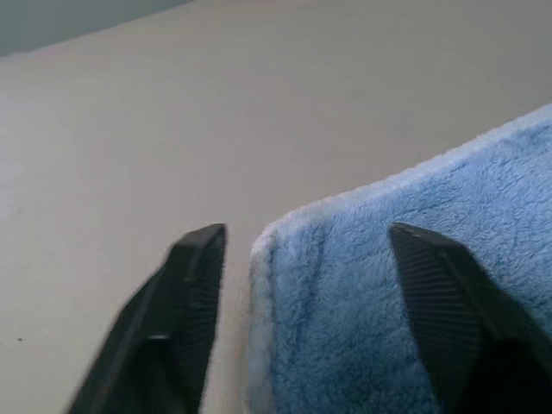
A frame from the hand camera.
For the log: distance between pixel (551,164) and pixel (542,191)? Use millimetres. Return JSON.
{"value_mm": 15}

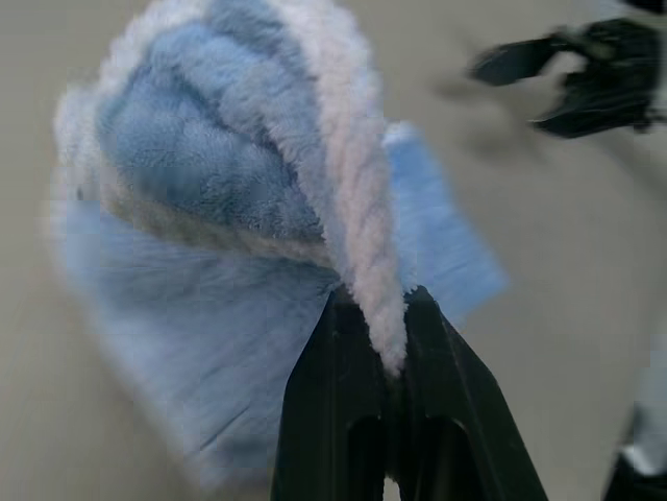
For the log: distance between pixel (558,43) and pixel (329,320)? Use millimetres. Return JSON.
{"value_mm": 320}

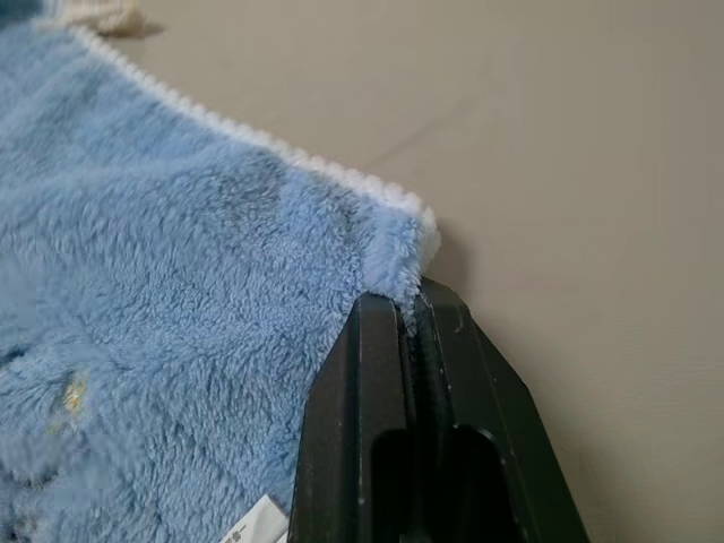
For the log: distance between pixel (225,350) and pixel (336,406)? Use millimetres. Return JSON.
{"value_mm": 38}

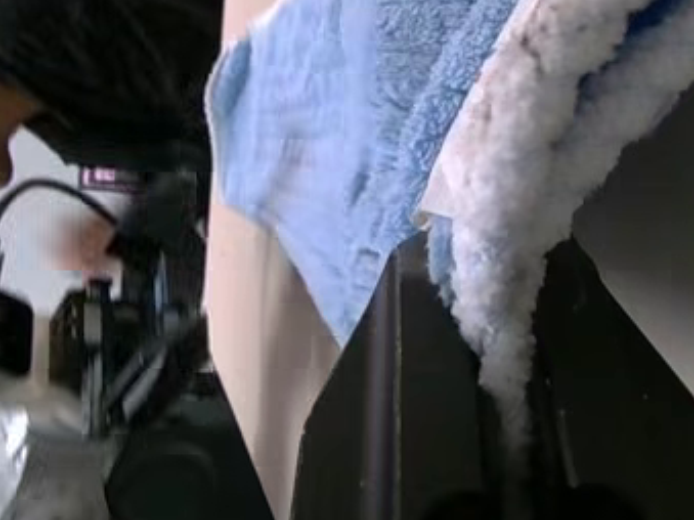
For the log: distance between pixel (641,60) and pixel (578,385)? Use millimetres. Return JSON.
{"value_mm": 27}

